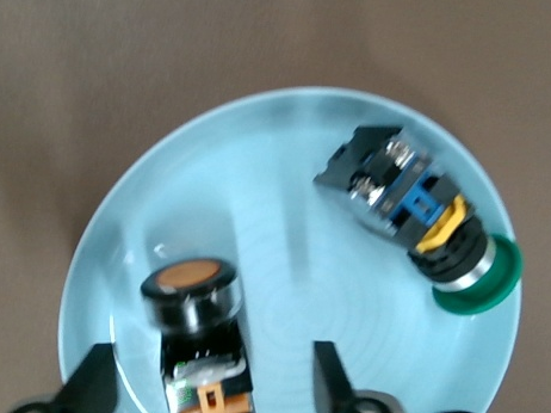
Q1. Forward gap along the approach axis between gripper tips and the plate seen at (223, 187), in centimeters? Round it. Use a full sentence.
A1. In the pointing direction, the distance still to close between the jaws and the plate seen at (223, 187) is 2cm.

